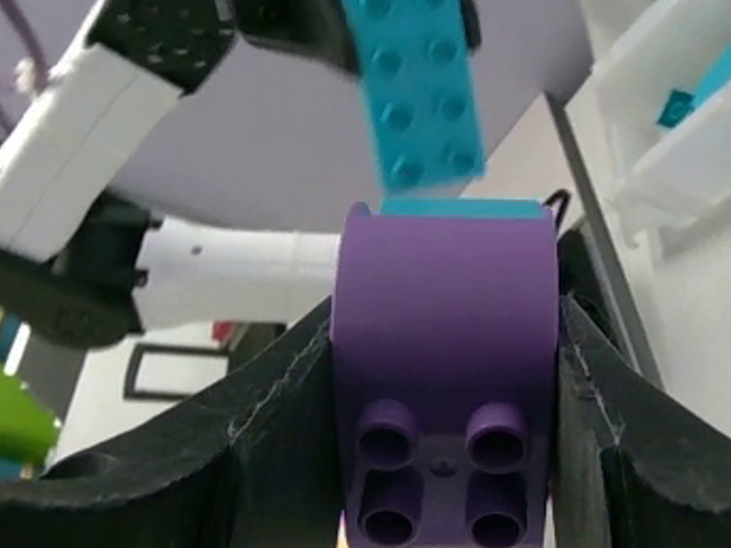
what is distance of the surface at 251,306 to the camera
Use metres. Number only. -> 0.586
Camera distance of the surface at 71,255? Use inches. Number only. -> 22.0
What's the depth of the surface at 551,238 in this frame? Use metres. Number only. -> 0.122
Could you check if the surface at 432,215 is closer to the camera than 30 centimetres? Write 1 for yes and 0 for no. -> 1
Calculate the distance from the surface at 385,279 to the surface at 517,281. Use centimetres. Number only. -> 1.9
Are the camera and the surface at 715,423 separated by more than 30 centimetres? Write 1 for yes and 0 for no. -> 1
